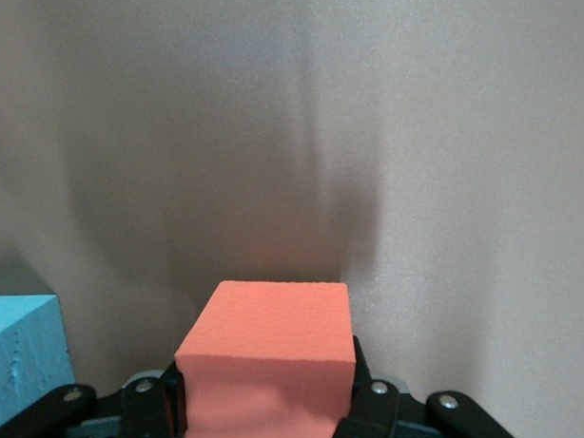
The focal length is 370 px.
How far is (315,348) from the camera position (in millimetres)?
123

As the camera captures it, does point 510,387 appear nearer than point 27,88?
No

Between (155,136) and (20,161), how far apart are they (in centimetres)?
6.7

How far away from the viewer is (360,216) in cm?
17.2

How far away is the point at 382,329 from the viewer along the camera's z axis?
0.18 meters

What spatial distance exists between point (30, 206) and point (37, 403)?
0.359ft

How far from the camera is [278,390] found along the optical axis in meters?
0.12

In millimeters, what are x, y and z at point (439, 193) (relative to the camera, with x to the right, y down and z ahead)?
(68, -12, 168)

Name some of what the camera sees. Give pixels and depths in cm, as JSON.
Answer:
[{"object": "orange block", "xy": [272, 355], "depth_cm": 12.0}]

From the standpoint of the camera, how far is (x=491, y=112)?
0.16 metres

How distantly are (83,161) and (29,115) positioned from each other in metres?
0.03

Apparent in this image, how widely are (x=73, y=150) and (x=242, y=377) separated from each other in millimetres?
130

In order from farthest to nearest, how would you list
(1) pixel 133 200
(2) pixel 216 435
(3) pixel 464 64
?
(1) pixel 133 200, (3) pixel 464 64, (2) pixel 216 435

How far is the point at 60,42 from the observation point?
0.529 ft

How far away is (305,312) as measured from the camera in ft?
0.48

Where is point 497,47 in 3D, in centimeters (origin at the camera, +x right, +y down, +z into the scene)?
(8.6, -7.2, 15.3)

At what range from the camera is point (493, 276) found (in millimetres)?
175

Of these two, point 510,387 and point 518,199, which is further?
point 510,387
